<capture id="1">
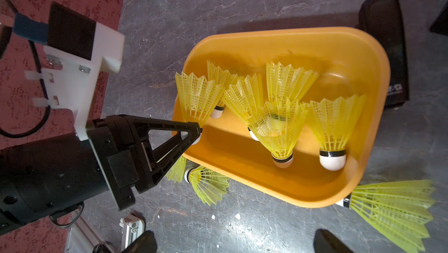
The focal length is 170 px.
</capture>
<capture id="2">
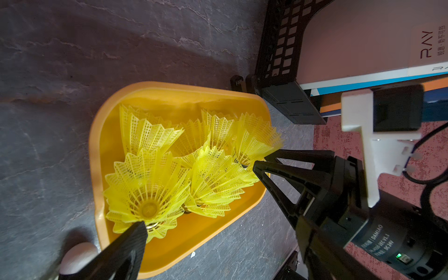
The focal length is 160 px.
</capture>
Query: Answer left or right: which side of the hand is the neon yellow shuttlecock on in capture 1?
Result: right
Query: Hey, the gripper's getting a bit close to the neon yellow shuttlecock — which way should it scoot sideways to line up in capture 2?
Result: left
